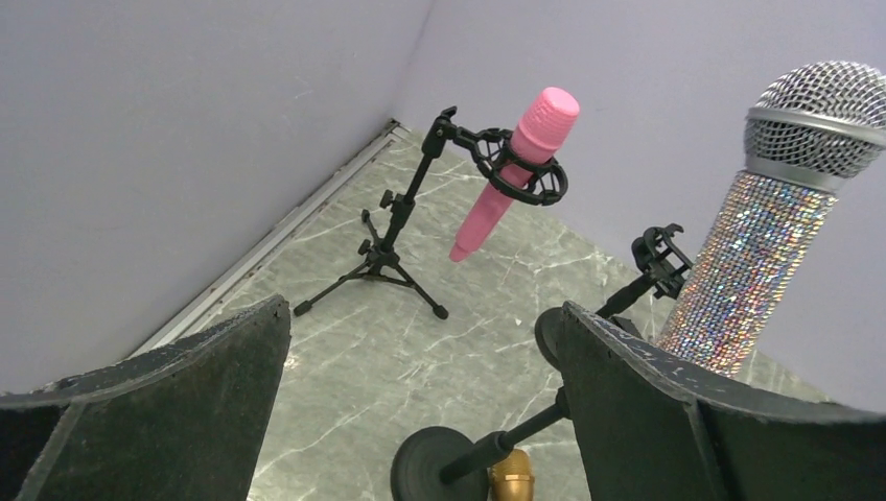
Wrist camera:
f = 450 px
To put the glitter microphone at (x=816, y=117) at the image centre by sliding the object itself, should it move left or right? left
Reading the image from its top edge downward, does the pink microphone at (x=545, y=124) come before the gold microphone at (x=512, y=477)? yes
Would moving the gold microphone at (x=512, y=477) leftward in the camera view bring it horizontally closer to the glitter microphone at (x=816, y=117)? no
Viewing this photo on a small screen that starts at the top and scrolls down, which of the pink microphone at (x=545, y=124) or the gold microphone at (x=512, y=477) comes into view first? the pink microphone
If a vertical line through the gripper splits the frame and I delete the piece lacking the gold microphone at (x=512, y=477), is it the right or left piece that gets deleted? left
